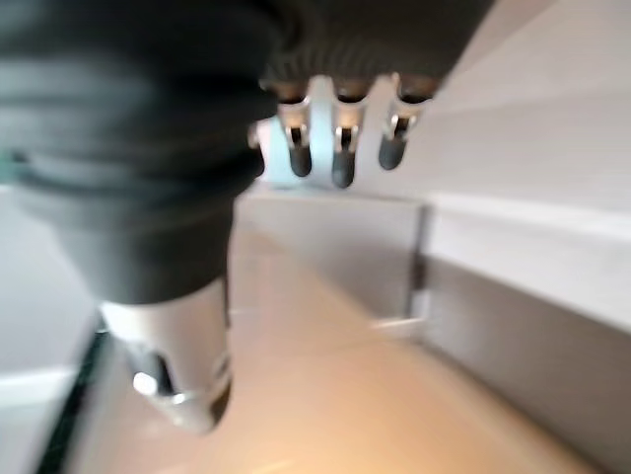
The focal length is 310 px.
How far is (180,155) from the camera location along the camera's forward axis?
0.185 feet

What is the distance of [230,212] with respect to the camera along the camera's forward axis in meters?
0.074

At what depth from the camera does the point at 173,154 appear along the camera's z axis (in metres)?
0.055

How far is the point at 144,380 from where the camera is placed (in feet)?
0.285

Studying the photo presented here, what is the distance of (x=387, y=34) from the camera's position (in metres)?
0.065

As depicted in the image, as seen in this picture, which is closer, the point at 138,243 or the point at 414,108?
the point at 138,243

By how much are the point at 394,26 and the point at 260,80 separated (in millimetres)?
30

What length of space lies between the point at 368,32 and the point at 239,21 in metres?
0.030

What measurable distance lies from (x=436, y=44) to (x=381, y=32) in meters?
0.016

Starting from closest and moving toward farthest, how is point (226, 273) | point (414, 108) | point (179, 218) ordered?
point (179, 218) → point (226, 273) → point (414, 108)

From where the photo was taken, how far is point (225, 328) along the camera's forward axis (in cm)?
10.0

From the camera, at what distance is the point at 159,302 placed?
7.4 cm

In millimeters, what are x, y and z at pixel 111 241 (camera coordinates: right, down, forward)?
(-38, -2, 62)

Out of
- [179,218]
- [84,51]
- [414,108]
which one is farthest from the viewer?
[414,108]

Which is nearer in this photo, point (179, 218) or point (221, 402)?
point (179, 218)

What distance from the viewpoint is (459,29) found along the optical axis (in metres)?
0.069

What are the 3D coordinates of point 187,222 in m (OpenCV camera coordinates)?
(-0.024, -0.006, 0.065)

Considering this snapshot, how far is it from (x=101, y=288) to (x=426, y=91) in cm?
12.1

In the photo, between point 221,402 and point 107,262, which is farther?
point 221,402

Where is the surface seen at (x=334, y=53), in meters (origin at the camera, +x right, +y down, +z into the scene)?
(0.007, -0.043, 0.067)

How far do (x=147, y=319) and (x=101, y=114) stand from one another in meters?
0.047

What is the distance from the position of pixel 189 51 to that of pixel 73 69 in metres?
0.016

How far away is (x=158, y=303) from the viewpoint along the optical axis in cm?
7.4
